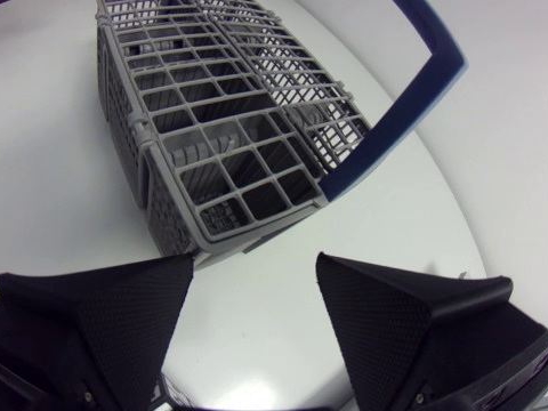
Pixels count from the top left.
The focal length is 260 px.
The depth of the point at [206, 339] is 17.8 centimetres.
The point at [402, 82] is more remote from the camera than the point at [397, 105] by 42.6 centimetres.
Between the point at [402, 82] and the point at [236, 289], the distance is 56.0 centimetres.
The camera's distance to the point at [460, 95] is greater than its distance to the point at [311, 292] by 17.0 centimetres.
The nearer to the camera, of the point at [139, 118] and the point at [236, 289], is the point at [139, 118].
